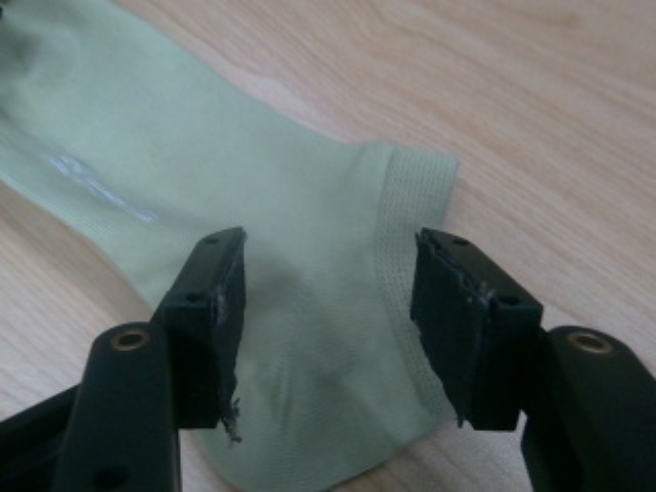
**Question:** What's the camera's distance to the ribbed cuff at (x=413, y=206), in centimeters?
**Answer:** 12.5

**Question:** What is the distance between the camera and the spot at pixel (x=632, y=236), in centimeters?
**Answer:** 13.8

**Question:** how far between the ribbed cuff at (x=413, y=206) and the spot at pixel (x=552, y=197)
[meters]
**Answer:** 0.047

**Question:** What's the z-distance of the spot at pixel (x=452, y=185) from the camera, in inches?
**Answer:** 5.4

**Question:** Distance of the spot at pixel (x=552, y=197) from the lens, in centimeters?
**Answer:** 14.1

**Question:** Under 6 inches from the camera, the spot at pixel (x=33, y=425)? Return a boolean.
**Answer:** True

